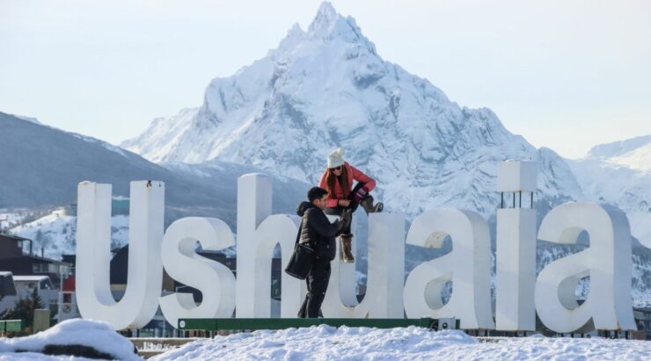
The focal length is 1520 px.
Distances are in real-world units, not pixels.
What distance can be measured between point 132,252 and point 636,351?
12740mm

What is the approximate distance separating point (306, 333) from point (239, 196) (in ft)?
25.5

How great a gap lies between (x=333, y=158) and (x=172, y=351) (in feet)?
21.9

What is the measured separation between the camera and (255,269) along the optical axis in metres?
28.2

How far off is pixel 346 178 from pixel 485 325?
355 cm

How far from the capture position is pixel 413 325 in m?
22.2

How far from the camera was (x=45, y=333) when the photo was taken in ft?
54.0

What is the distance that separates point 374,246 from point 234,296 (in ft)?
9.88

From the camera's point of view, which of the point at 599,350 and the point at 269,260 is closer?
the point at 599,350

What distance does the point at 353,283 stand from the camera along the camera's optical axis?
27719 millimetres

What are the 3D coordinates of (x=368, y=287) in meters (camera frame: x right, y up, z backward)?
(0.76, -1.91, -27.20)

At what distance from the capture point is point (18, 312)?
69.1 metres

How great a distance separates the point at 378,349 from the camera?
19766mm

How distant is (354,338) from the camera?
811 inches

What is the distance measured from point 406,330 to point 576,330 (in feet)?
18.9

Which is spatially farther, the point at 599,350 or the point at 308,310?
the point at 308,310

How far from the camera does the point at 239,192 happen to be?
2873 cm

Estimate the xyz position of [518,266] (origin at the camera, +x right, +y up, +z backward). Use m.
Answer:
(3.33, -1.48, -26.19)

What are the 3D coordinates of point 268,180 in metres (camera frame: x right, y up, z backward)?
(-1.08, 0.01, -28.92)

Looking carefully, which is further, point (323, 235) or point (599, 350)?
point (323, 235)

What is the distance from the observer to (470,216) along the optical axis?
26672mm
